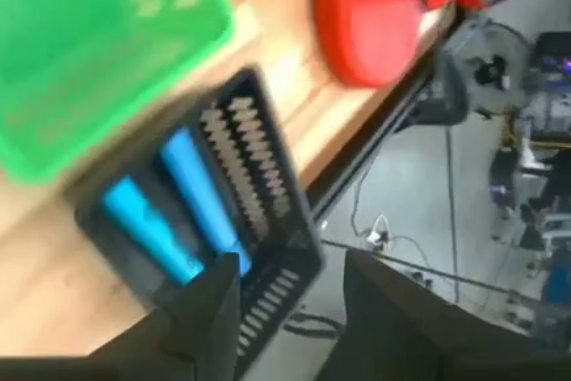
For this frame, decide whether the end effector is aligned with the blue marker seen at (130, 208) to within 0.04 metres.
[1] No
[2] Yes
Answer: 1
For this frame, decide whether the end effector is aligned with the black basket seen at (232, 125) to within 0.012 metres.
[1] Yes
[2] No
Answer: 2
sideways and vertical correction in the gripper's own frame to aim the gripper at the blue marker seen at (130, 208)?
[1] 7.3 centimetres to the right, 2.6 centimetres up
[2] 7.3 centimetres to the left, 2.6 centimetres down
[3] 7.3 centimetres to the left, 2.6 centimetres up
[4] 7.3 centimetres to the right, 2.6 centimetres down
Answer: 2
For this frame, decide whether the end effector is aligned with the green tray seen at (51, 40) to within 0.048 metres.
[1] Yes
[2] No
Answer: 2
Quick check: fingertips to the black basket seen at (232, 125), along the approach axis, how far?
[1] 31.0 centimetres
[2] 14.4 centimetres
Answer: 2
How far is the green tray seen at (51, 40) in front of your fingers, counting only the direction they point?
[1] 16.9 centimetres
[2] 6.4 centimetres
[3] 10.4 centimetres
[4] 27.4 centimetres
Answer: 3
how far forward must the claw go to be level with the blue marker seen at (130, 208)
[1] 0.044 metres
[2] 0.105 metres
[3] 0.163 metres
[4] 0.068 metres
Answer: 2
